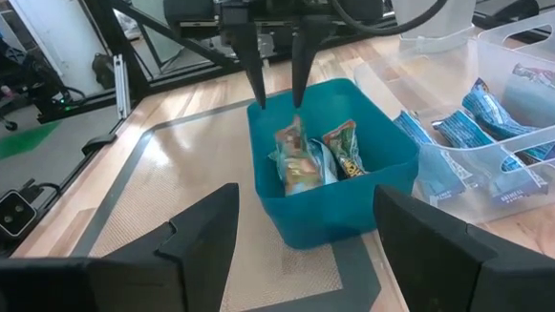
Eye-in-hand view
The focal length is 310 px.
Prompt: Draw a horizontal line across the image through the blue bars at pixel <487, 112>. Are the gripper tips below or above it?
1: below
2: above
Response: 1

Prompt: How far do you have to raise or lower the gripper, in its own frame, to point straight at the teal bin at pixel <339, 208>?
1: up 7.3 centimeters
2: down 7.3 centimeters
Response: 2

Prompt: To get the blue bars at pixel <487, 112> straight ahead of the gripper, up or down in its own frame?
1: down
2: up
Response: 1

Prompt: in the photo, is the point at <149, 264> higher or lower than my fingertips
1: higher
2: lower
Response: 2

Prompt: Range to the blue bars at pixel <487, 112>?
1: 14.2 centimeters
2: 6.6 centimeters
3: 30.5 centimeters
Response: 3

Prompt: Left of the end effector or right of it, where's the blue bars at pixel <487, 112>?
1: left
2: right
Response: 2

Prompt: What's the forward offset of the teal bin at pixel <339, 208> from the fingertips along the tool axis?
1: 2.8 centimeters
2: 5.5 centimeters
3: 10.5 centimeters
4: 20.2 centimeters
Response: 3

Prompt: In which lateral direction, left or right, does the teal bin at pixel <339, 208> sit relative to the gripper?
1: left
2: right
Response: 2

